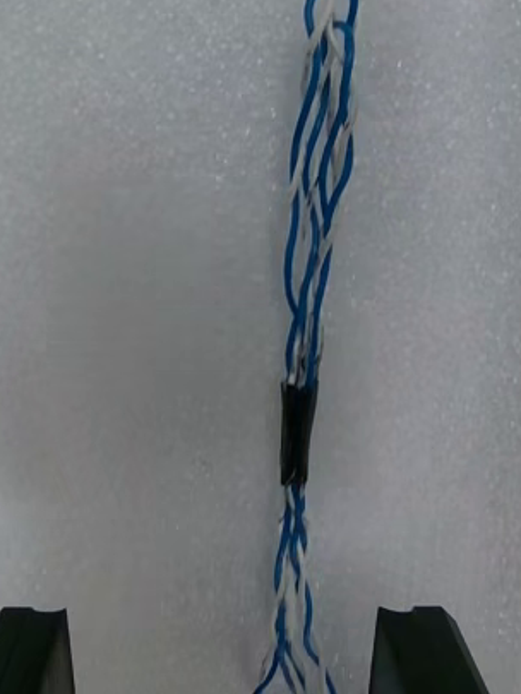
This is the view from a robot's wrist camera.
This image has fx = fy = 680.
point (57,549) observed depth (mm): 128
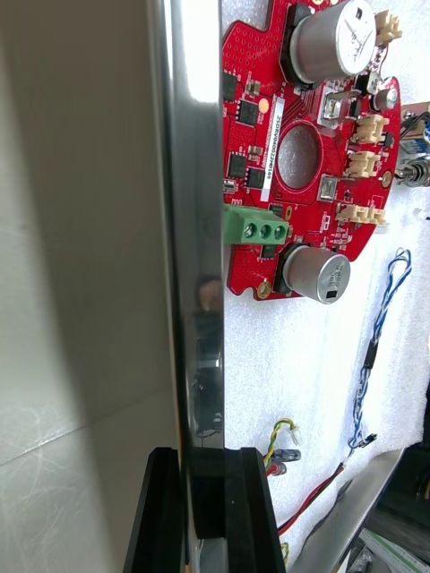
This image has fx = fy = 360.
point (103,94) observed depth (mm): 90
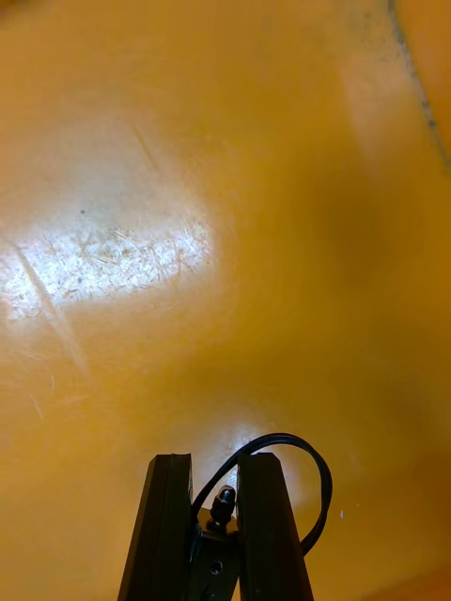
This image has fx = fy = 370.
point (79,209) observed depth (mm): 133
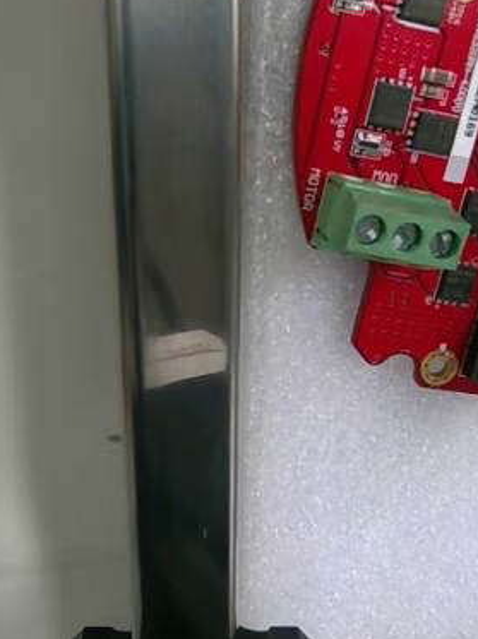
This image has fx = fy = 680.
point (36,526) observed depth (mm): 119
